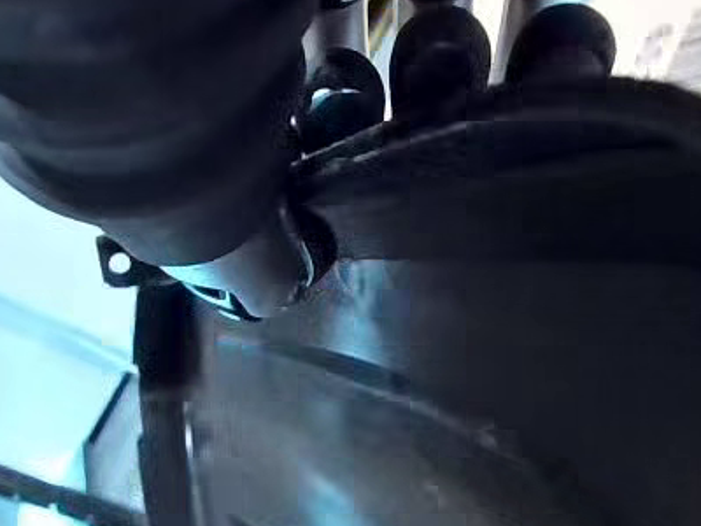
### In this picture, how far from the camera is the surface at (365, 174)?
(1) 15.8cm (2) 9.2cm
(2)

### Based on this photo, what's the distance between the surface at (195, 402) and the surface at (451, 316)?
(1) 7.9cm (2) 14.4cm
(2)

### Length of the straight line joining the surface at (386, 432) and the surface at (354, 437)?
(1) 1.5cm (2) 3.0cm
(1)

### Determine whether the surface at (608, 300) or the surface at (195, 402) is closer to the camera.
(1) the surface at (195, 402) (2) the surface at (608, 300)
(2)

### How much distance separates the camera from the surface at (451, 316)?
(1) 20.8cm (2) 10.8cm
(2)

